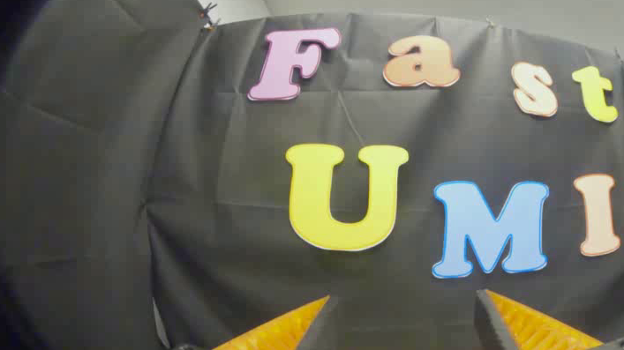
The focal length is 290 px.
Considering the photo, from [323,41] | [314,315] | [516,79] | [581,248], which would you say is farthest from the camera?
[323,41]

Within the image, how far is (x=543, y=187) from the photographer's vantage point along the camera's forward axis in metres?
0.610

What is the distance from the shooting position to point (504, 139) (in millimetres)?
693

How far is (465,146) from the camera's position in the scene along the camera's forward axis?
724 mm

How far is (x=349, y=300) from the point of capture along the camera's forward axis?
2.343 ft

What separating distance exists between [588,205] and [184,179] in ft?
4.281

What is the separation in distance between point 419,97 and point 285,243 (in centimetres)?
65.5

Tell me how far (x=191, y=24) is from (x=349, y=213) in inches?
54.91

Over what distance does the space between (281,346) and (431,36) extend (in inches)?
47.18

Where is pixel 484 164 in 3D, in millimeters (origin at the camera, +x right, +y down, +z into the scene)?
(485, -35, 692)

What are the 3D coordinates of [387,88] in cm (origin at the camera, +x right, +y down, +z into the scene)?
(23.5, -32.7, 86.9)

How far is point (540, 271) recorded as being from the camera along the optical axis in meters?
0.554

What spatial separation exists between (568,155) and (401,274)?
684mm

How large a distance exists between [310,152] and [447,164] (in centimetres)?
40.6

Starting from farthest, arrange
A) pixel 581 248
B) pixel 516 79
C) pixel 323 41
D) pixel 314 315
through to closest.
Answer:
pixel 323 41
pixel 516 79
pixel 581 248
pixel 314 315

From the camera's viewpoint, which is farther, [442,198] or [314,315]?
[442,198]

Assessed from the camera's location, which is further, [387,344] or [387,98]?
[387,98]

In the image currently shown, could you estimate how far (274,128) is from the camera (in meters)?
0.905

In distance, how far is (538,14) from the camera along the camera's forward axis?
4.676ft

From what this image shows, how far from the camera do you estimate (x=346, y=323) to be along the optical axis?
0.705m

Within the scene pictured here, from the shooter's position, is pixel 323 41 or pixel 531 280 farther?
pixel 323 41

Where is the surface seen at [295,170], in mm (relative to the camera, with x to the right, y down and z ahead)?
(-51, -14, 834)

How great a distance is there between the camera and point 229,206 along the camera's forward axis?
0.844 metres
